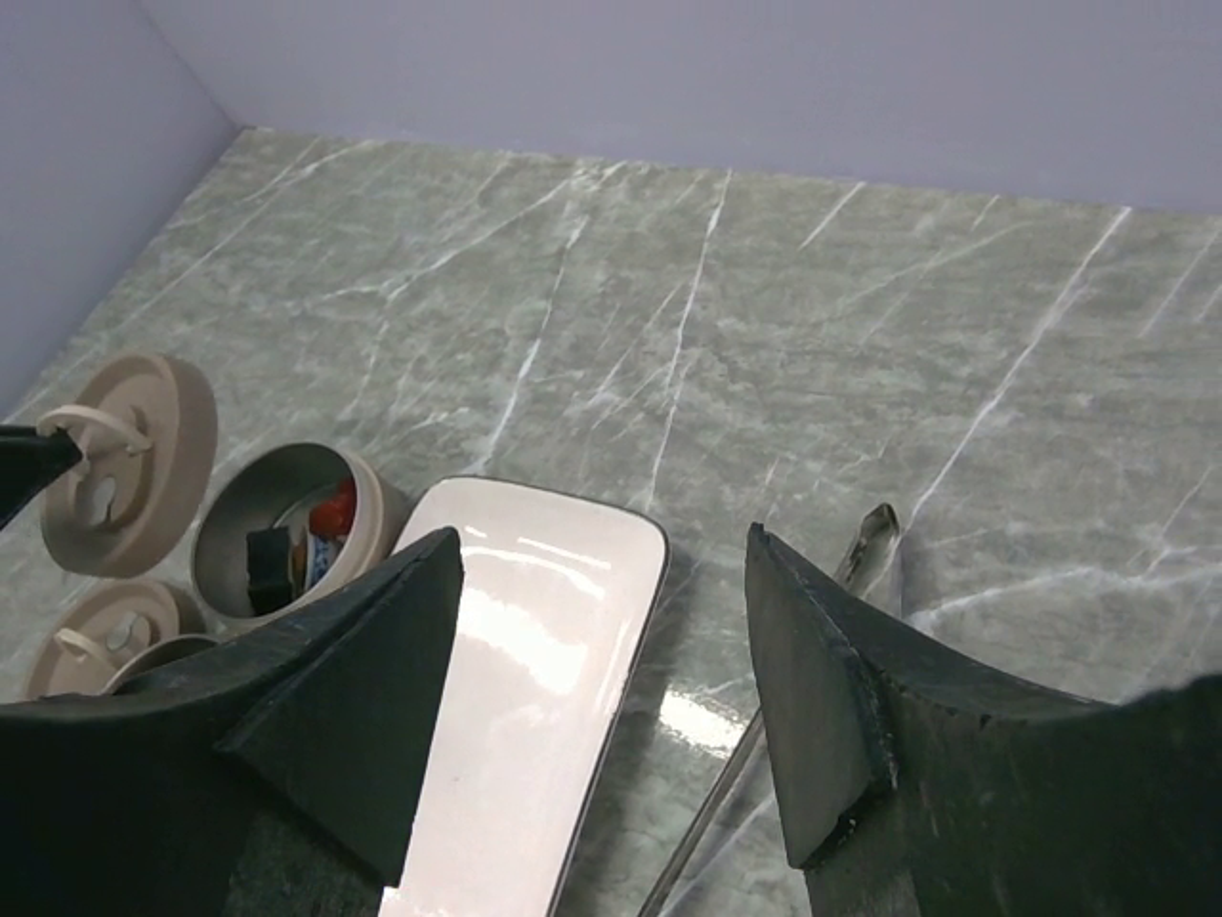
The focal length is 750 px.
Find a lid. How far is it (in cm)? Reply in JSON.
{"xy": [142, 421], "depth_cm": 36.8}
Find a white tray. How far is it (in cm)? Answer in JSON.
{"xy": [566, 572], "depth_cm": 38.9}
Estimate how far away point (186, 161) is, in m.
0.745
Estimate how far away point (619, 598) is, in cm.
36.7
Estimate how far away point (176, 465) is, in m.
0.351
